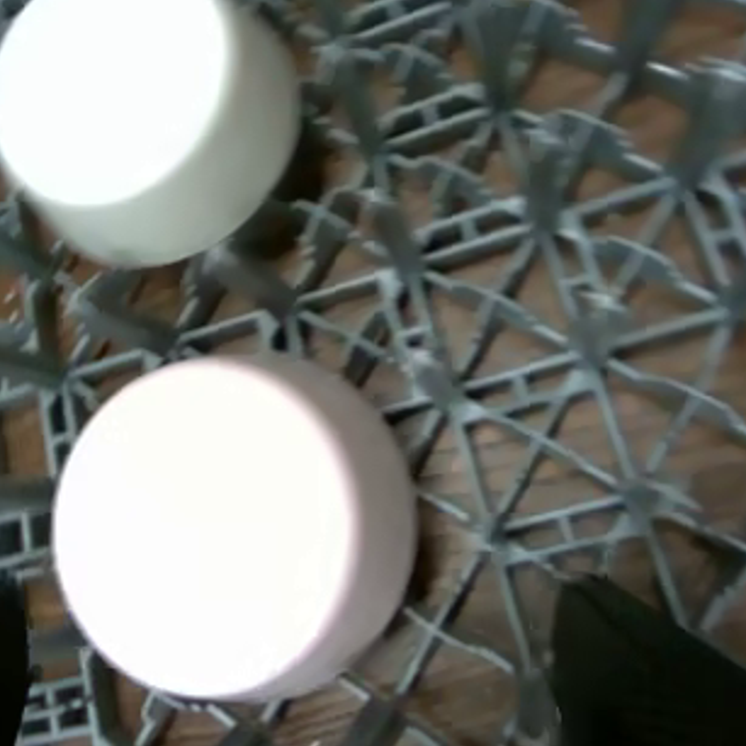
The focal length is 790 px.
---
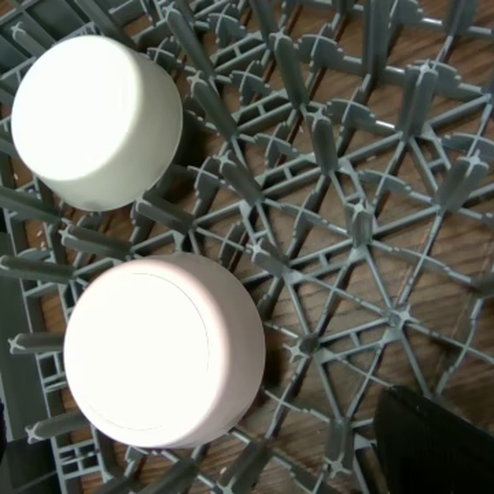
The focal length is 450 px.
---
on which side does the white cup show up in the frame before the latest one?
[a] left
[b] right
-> [a] left
